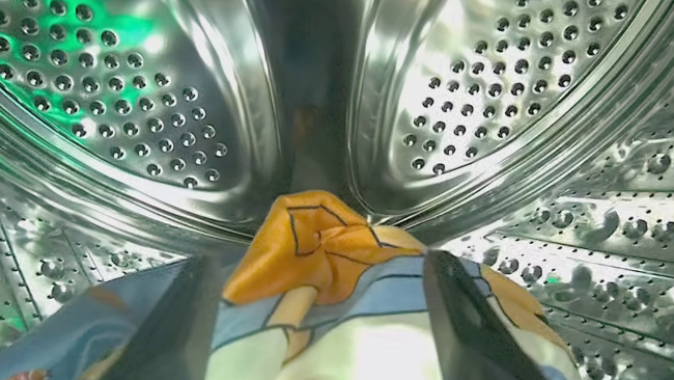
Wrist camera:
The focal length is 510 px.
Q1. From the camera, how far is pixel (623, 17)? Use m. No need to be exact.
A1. 0.33 m

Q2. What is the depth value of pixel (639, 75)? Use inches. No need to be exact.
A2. 13 in

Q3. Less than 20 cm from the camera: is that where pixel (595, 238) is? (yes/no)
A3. No

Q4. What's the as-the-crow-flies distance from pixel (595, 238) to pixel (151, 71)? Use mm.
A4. 302 mm

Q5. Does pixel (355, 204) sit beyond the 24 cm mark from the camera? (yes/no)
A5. Yes

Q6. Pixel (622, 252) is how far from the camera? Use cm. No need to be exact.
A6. 30 cm

